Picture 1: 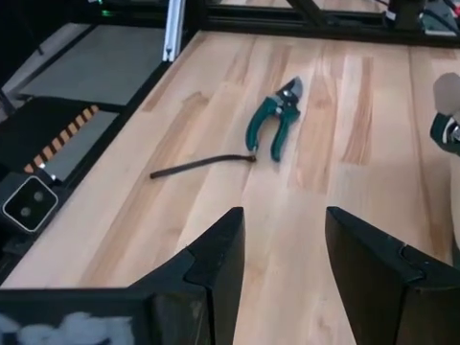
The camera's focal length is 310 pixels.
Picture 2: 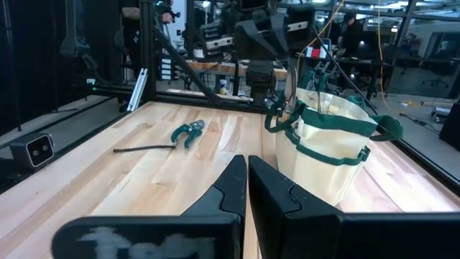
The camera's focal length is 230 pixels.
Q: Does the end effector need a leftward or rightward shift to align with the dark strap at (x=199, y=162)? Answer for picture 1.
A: left
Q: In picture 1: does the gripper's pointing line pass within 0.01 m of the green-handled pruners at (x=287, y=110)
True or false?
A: false
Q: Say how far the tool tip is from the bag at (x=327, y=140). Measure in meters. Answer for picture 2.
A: around 0.200 m
